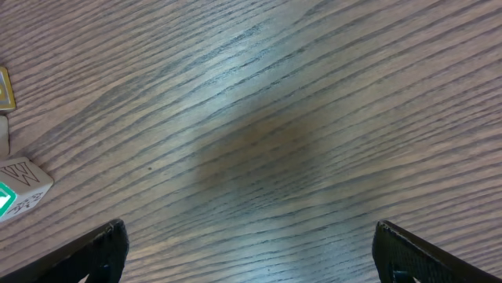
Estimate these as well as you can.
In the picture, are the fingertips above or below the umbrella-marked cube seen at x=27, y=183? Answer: Below.
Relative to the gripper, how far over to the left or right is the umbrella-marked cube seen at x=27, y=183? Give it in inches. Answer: Left 6.2 in.
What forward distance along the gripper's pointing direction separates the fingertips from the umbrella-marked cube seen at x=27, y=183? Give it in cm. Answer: About 7.6 cm.
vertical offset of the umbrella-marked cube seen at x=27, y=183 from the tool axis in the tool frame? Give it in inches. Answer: Down 1.2 in.
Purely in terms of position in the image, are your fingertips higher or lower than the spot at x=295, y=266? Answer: Higher.
